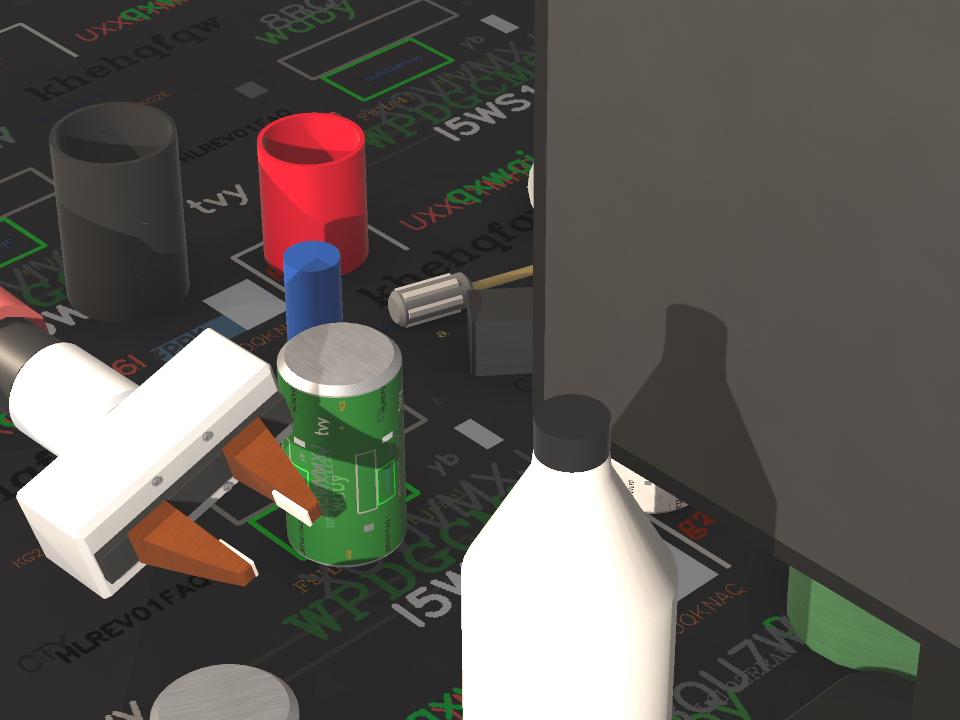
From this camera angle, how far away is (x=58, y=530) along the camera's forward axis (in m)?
1.251

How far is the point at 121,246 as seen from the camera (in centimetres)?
159.3

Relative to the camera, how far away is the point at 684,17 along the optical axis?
1.129m

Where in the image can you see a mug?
(120, 211)

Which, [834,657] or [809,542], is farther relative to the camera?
[834,657]

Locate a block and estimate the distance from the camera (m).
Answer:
(500, 331), 1.558 m

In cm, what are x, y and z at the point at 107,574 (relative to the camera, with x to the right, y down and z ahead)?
(-17.8, 10.3, 125.7)

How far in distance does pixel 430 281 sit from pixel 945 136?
2.012ft

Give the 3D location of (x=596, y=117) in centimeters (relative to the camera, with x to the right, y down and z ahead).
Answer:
(5.3, -11.1, 119.9)

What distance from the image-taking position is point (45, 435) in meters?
1.315

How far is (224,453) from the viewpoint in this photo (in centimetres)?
128.1

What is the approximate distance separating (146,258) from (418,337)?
173mm

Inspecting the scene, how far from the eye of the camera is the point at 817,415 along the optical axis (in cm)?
117.1

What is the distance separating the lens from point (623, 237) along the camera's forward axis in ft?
4.003

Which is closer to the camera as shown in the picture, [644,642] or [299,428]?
[644,642]

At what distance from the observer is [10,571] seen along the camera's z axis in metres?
1.428

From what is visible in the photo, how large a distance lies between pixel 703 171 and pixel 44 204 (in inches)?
27.41

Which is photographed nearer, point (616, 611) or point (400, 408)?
point (616, 611)

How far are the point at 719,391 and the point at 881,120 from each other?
0.192 meters
